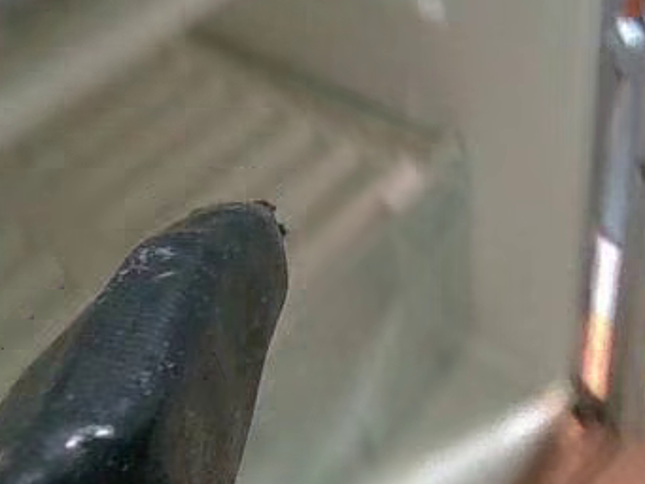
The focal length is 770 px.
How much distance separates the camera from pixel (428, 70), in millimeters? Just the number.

440

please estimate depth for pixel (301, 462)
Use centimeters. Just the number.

50.4

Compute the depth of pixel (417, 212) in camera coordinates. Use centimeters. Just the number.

45.8

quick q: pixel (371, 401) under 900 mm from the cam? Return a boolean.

true

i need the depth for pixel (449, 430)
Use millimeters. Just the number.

598

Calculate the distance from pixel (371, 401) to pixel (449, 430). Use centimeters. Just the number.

9.0

